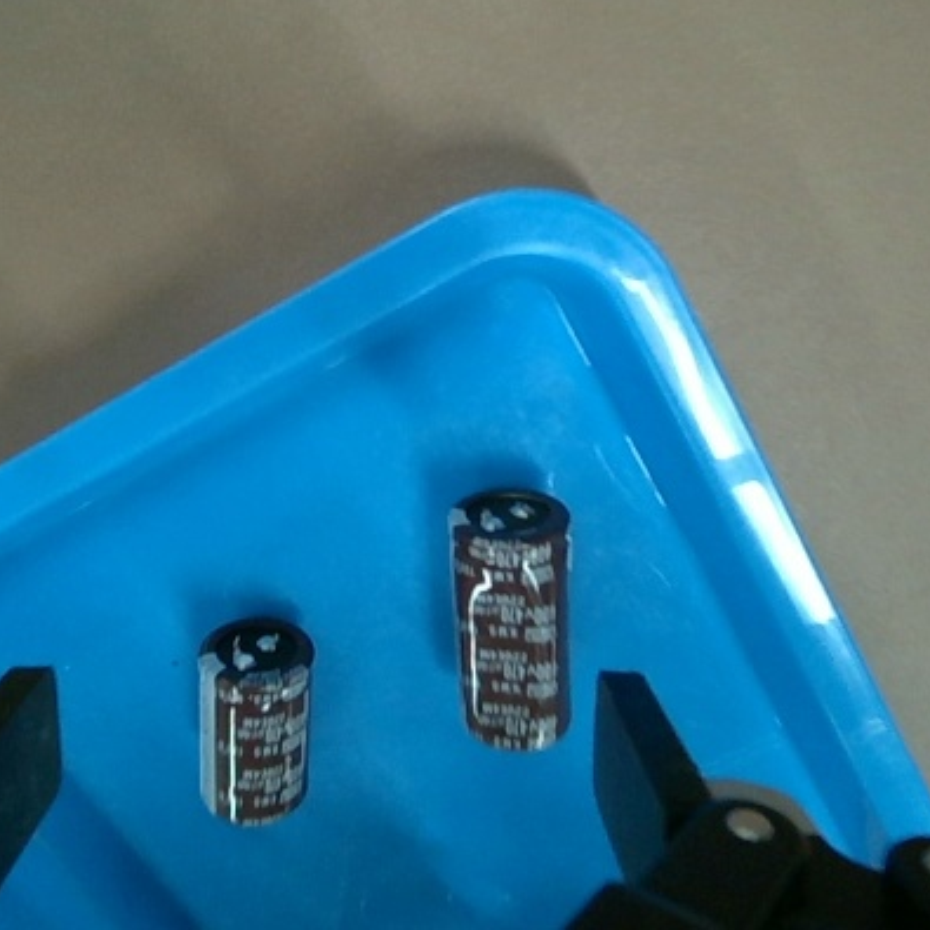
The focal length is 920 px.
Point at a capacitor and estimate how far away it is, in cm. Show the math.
Position in the image: (253, 660)
Opposite edges: (255, 618), (255, 825)
Apparent size = 825 − 618 = 207 px
Actual size ≈ 5.3 cm
Depth = focal length × actual size ÷ apparent size = 920 × 5.3 ÷ 207 = 23.6 cm
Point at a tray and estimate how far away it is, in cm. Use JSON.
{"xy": [509, 347], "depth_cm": 22.8}
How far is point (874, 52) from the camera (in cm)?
20.6
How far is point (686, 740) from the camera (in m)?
0.263
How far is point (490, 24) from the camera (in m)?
0.207
